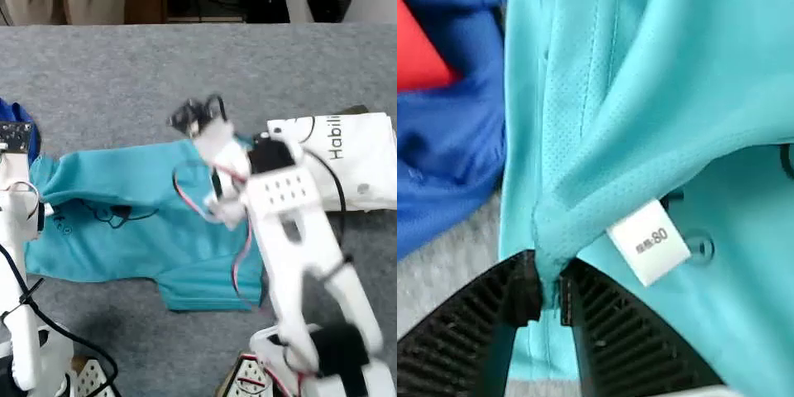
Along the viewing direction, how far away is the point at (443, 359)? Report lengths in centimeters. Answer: 8.8
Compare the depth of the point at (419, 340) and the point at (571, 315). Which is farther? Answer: point at (571, 315)
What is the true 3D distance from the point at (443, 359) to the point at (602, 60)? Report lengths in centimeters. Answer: 8.7
